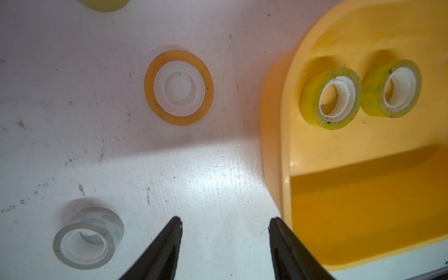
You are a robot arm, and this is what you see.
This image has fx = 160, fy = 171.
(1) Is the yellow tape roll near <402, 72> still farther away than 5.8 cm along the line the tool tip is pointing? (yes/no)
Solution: Yes
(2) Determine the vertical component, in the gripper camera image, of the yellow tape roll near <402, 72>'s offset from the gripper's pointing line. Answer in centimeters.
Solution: Up 7 cm
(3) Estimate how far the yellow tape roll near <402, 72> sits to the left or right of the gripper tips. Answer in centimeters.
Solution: Right 16 cm
